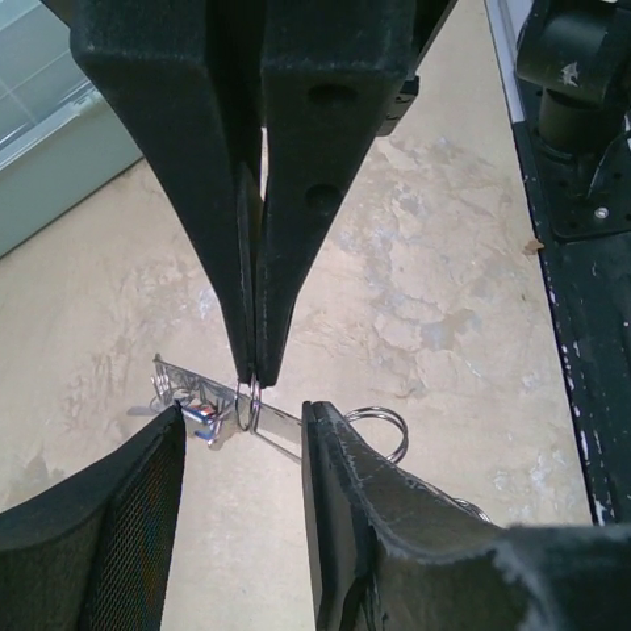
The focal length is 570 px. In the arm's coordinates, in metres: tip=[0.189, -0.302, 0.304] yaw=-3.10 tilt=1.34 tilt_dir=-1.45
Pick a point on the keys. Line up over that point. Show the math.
Keys: at (204, 416)
Where the gripper would land: (395, 539)
Error right in the image ≈ -0.141 m
Error up in the image ≈ 0.096 m
Image right, in the arm's axes = (cos(yaw), sin(yaw)) = (cos(-3.10), sin(-3.10)) = (-0.999, -0.042)
Image up, in the arm's axes = (-sin(yaw), cos(yaw)) = (0.042, -0.999)
Move = error right · image right + error up · image up = -0.141 · (-0.999, -0.042) + 0.096 · (0.042, -0.999) = (0.145, -0.090) m
Target = tip + move = (0.189, -0.302) + (0.145, -0.090) = (0.334, -0.392) m
Length of the move = √(0.145² + (-0.090)²) = 0.171 m
Already lined up (within 0.02 m)? 0.171 ≥ 0.02, so no
